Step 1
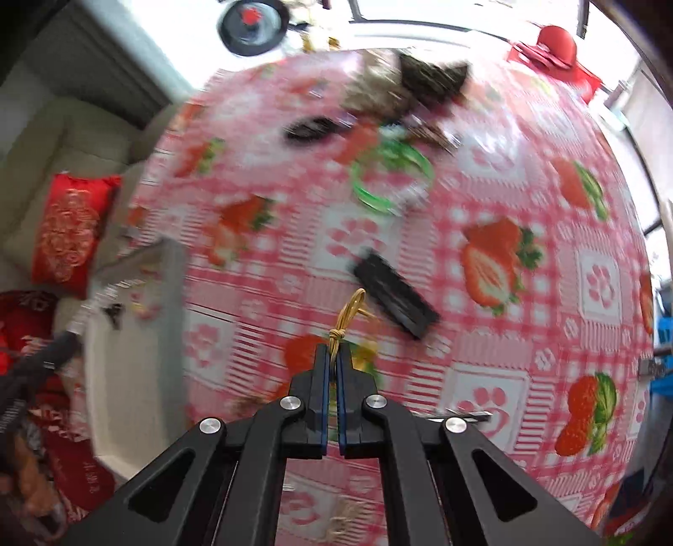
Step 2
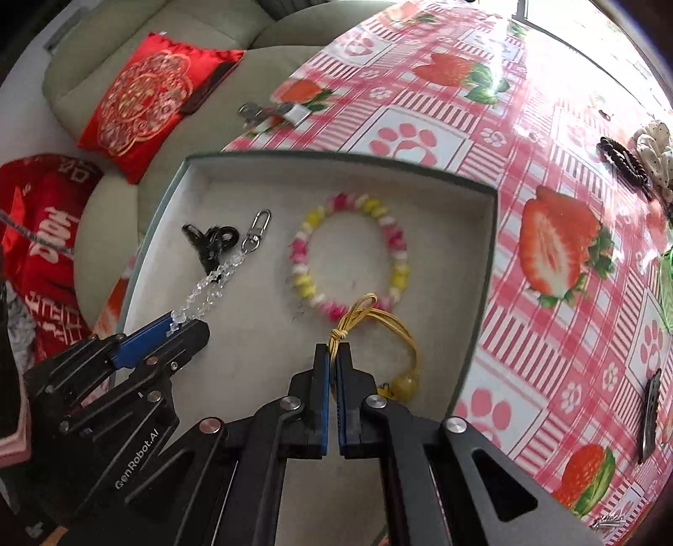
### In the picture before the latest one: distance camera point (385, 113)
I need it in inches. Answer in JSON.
{"answer_in": 10.0}

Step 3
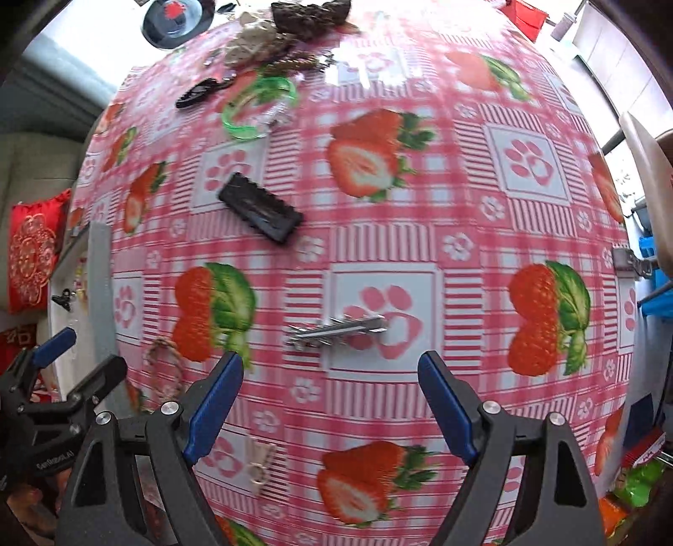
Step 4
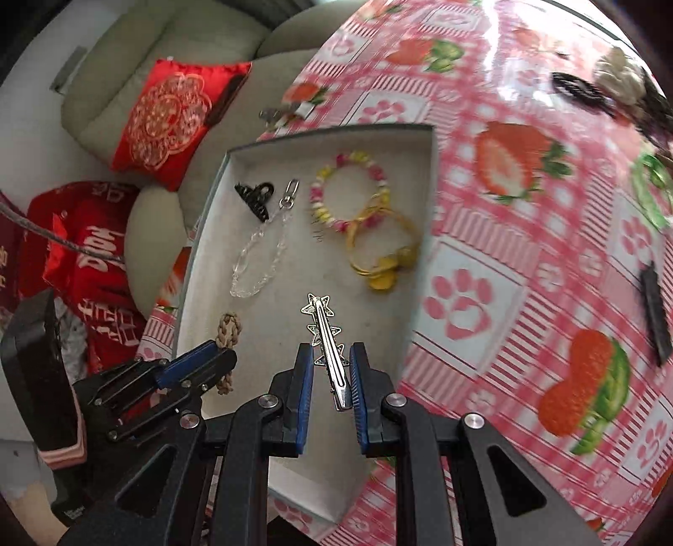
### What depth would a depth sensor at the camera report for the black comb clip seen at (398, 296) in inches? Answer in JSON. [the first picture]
{"answer_in": 7.5}

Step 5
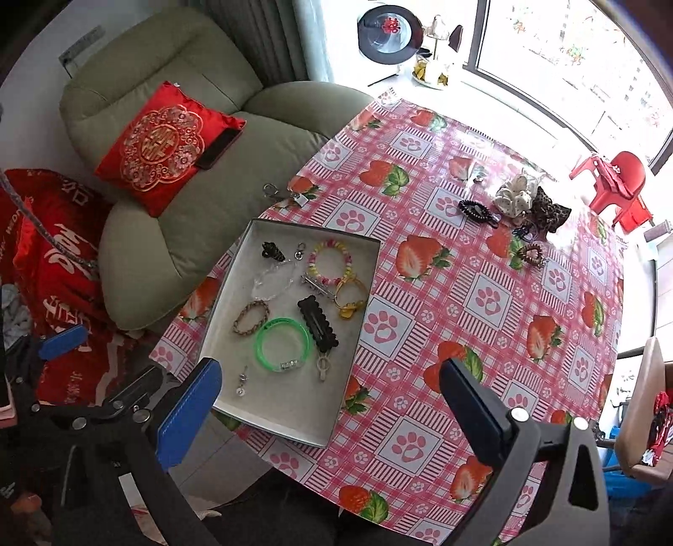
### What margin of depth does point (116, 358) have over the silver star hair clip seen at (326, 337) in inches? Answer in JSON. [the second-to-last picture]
{"answer_in": 19.1}

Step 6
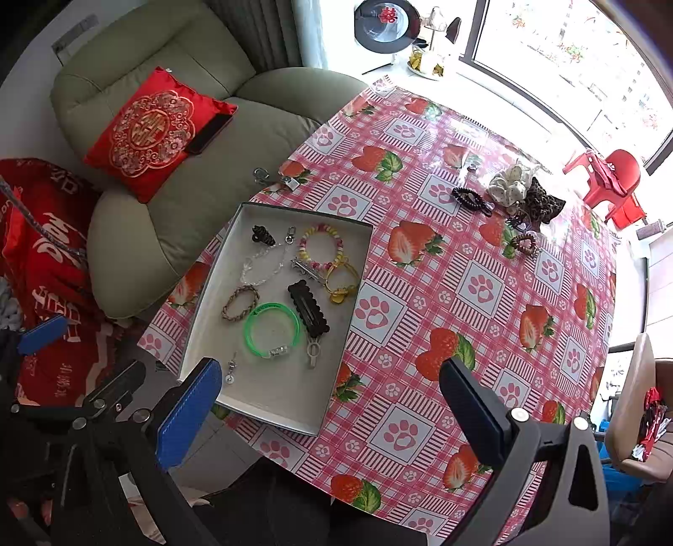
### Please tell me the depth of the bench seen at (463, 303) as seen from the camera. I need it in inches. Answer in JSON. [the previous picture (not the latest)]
{"answer_in": 13.9}

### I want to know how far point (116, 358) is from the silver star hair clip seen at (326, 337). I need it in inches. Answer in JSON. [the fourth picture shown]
{"answer_in": 34.7}

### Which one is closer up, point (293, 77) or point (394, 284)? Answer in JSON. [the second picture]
{"answer": "point (394, 284)"}

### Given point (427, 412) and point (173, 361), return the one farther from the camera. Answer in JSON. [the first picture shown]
{"answer": "point (173, 361)"}

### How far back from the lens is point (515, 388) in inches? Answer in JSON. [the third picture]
{"answer_in": 5.1}

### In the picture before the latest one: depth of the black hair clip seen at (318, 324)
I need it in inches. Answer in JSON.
{"answer_in": 13.9}

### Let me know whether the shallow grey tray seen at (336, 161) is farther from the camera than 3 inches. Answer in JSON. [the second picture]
{"answer": true}

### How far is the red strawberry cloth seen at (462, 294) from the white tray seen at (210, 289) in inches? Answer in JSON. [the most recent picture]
{"answer_in": 14.8}

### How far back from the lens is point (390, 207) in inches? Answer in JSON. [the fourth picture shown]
{"answer_in": 6.9}

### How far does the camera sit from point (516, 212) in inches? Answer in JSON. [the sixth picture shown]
{"answer_in": 15.1}

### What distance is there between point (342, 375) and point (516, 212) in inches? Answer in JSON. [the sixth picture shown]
{"answer_in": 16.8}

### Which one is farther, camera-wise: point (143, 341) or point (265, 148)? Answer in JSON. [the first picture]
{"answer": "point (265, 148)"}

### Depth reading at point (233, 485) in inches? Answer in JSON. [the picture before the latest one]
{"answer_in": 28.9}

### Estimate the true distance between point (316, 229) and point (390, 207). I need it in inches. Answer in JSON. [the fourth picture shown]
{"answer_in": 2.4}

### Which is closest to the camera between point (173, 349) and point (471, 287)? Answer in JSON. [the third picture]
{"answer": "point (471, 287)"}

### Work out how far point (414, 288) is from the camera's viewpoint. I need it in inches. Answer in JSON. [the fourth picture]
{"answer_in": 6.4}

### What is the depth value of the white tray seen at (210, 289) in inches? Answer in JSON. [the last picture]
{"answer_in": 14.0}

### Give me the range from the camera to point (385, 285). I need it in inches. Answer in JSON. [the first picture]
{"answer_in": 7.7}

